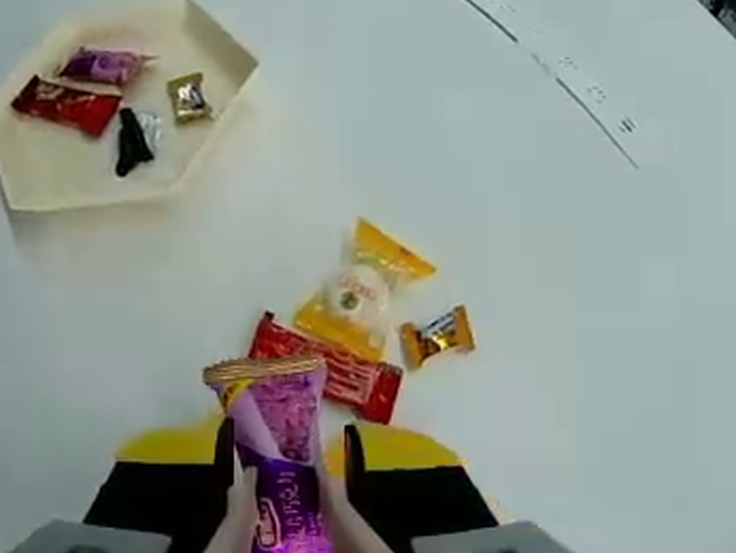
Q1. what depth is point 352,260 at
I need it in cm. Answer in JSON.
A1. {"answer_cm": 26.7}

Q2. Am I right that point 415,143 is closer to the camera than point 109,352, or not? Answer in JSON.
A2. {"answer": false}

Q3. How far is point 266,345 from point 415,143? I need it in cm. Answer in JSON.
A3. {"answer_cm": 17.9}

